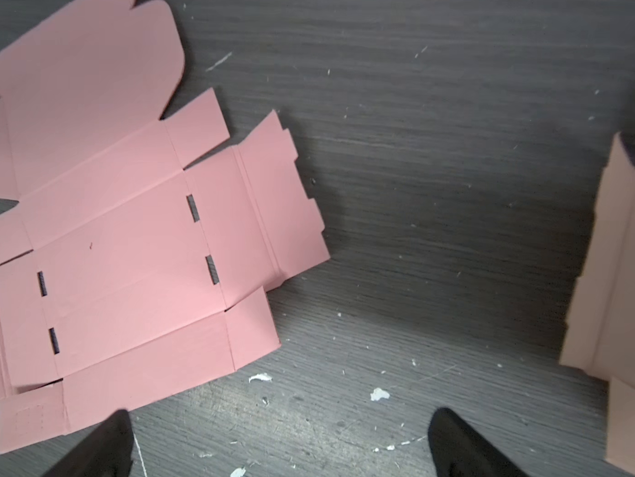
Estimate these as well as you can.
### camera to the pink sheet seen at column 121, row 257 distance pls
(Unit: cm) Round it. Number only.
22

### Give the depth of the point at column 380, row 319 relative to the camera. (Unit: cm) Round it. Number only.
19

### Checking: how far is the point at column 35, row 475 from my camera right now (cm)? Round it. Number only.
21

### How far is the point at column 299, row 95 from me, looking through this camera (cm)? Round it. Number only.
21

